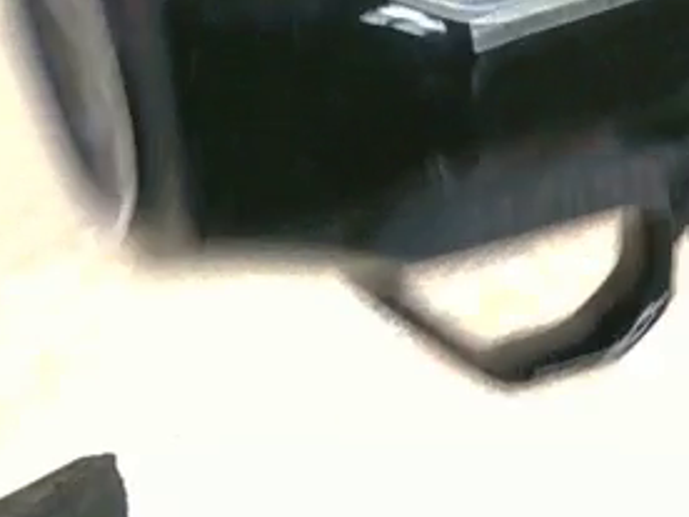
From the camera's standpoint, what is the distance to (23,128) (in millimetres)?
353

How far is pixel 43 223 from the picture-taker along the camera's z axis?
356 millimetres

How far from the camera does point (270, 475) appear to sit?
39.5 centimetres

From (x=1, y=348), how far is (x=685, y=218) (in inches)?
10.35

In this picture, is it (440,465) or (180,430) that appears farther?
(440,465)

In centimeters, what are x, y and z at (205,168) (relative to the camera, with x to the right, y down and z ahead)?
(-1.4, -0.9, 11.9)

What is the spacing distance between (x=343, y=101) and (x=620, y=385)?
385 millimetres

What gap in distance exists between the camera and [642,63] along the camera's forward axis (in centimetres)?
12.9

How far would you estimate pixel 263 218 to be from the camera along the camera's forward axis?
12.3cm

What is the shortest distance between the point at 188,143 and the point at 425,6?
0.096 feet

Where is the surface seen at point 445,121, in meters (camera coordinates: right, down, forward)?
(0.012, -0.016, 0.123)

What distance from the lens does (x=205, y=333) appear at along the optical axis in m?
0.383

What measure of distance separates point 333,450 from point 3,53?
178 millimetres

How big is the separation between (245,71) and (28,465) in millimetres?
270

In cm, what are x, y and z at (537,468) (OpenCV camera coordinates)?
(8.4, 9.1, 45.4)

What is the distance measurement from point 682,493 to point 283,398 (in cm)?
21.9

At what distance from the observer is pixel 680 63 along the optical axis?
13.2 centimetres

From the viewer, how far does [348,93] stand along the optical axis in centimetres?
11.9

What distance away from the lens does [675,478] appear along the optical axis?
0.495m
